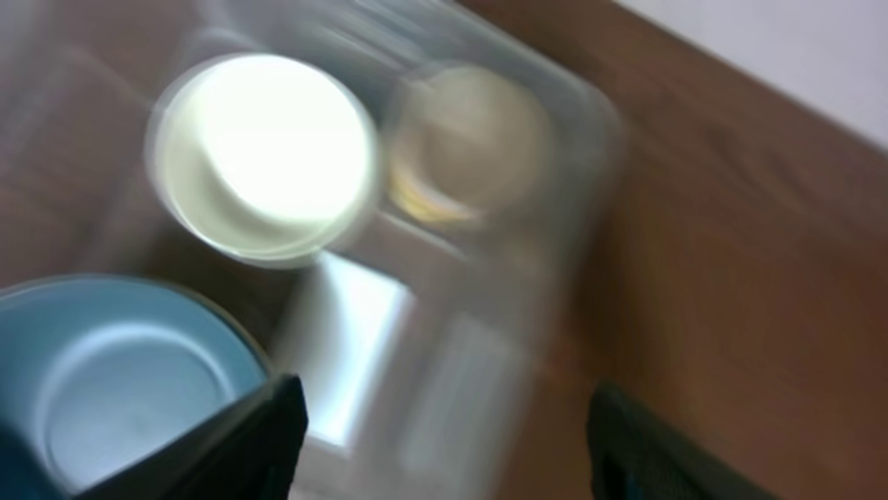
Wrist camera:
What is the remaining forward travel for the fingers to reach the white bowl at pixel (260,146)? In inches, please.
about 8.1 in
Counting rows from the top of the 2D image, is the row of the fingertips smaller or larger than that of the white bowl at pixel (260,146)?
larger
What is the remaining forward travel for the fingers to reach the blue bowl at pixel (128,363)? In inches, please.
about 5.5 in
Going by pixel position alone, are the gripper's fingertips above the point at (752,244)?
no
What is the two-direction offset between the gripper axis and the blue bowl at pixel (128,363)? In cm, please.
left by 18.6 cm, down by 10.1 cm
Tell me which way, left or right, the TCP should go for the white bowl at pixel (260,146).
left
